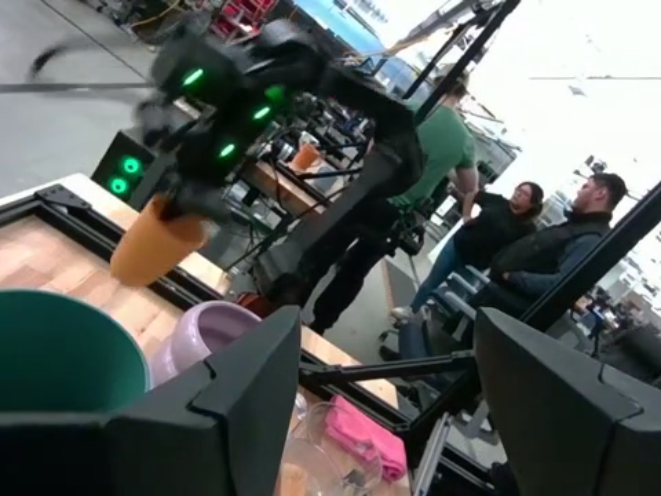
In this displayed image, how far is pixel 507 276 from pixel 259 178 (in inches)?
59.73

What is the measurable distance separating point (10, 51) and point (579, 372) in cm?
393.8

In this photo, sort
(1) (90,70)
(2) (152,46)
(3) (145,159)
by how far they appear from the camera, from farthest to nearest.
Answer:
(2) (152,46) > (1) (90,70) > (3) (145,159)

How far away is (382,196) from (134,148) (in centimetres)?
169.9

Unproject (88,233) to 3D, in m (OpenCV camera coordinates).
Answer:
(-0.361, -0.022, 0.687)

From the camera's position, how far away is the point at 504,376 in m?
0.09

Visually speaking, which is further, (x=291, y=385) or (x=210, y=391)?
(x=291, y=385)

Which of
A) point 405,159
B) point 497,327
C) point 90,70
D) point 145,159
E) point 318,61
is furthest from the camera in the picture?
point 90,70

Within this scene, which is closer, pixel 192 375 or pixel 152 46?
pixel 192 375

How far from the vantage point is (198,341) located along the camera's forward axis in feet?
0.96

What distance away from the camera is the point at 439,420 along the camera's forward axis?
2.547 ft

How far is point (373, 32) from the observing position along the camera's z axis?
15.919 ft

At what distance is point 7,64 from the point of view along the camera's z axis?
2.93 m

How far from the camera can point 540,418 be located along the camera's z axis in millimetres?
73

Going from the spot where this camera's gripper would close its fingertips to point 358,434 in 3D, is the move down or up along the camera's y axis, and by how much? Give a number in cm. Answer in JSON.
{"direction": "down", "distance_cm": 26.9}

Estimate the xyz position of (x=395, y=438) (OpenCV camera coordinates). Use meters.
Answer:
(0.111, 0.322, 0.742)

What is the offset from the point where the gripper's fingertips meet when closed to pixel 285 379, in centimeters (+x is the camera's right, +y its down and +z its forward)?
(-2.5, 0.6, -2.1)

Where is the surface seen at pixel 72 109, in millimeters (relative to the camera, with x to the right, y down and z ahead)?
(-1687, -907, 3006)

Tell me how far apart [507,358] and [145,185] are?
78.62 inches

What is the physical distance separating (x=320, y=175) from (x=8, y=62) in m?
2.43

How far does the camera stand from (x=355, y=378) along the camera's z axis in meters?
0.76

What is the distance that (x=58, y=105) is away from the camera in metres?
2.93

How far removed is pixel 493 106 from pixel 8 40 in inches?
171.55

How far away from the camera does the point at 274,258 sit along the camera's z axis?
0.73m

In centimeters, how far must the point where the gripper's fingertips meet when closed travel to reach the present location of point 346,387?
71.9

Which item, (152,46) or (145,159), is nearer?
(145,159)

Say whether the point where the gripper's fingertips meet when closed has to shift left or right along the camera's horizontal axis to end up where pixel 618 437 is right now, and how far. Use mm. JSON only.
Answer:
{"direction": "right", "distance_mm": 21}
